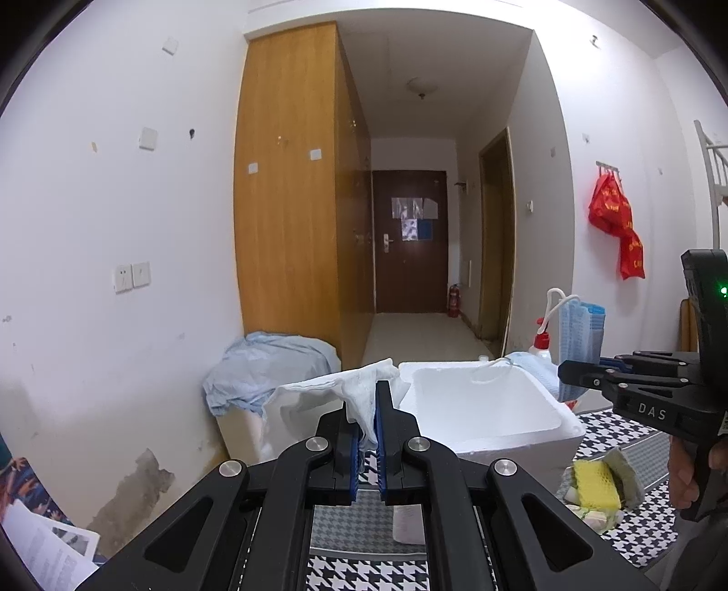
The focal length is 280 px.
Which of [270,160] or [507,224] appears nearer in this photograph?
[270,160]

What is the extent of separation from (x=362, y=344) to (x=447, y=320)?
63.20 inches

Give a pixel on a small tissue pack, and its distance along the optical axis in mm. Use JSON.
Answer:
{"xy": [410, 523], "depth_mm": 220}

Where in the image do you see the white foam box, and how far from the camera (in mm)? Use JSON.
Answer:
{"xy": [487, 409], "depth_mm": 345}

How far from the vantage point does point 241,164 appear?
128.4cm

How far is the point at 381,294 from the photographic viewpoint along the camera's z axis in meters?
3.95

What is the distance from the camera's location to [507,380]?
33.1 centimetres

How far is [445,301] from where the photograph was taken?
3.90 meters

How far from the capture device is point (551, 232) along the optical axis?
4.478ft

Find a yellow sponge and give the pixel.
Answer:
(594, 484)

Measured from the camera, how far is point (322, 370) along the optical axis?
4.373 feet

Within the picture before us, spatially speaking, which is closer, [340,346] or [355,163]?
[340,346]

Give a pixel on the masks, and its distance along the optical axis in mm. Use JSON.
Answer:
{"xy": [580, 334], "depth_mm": 162}

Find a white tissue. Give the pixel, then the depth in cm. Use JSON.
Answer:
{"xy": [337, 396], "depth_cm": 10.5}

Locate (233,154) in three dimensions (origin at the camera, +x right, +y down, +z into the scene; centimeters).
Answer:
(-74.4, -90.9, 125.8)

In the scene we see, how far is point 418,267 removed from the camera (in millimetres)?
3806

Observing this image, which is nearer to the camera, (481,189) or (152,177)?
(152,177)

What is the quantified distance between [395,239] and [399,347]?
5.482 ft

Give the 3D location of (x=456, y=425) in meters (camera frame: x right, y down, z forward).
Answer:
(0.125, 0.151, 0.353)

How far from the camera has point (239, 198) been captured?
133.9 cm

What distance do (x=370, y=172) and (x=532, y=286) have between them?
2703mm

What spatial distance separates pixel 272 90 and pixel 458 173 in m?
2.92
